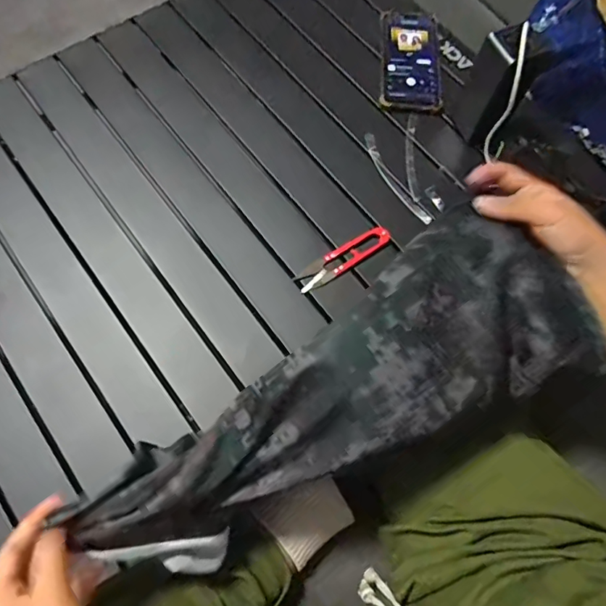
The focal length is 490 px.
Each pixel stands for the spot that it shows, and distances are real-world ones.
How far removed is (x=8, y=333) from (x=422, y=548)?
460mm

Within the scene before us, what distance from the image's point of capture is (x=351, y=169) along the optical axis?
610 millimetres

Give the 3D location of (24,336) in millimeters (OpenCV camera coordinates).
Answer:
(-290, 35, 508)

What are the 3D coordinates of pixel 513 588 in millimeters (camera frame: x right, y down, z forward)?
(165, 223, 396)

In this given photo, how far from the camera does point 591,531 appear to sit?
1.441ft

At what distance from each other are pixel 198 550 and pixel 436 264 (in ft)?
0.94

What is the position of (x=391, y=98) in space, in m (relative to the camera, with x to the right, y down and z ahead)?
(0.115, -0.266, 0.635)

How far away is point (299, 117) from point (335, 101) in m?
0.05

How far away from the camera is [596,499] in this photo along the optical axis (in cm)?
50.0

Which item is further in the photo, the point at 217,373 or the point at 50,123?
the point at 50,123

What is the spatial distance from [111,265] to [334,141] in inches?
12.28

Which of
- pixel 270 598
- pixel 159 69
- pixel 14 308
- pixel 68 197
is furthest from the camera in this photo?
pixel 159 69

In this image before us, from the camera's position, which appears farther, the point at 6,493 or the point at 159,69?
the point at 159,69

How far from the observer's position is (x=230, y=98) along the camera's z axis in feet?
2.05

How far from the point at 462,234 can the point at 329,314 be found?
0.625 ft

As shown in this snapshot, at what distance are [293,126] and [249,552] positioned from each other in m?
0.49

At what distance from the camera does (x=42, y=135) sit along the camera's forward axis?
1.952 ft

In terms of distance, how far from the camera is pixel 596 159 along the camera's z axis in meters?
0.63

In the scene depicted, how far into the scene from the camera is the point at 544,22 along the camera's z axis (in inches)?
23.86

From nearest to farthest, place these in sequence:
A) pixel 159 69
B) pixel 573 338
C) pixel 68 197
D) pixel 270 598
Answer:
pixel 573 338, pixel 270 598, pixel 68 197, pixel 159 69

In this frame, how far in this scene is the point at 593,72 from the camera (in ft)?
1.89

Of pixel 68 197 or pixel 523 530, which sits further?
pixel 68 197

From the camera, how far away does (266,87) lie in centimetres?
64.5
